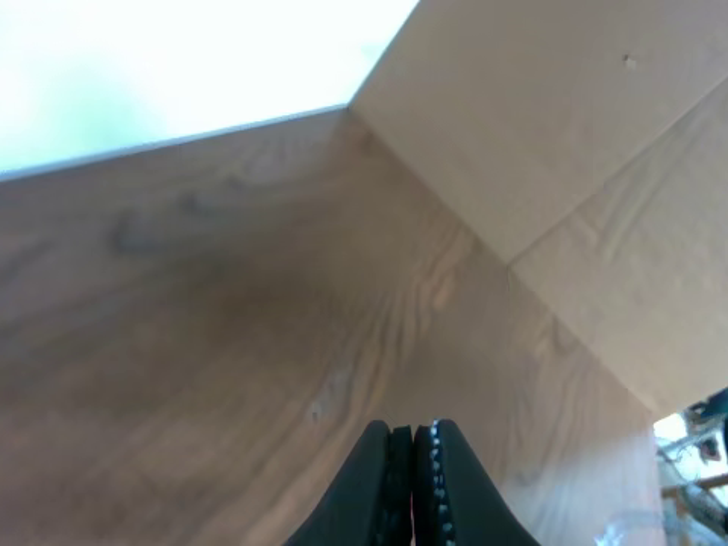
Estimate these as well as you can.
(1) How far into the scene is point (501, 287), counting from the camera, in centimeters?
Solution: about 81.6 centimeters
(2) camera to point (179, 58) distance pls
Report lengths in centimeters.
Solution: about 46.3 centimeters
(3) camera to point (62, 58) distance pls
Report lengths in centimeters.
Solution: about 36.9 centimeters
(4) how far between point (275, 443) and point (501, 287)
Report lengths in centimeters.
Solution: about 52.4 centimeters
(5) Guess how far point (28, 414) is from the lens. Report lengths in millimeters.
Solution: about 322 millimeters
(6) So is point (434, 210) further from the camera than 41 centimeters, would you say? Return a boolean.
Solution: true
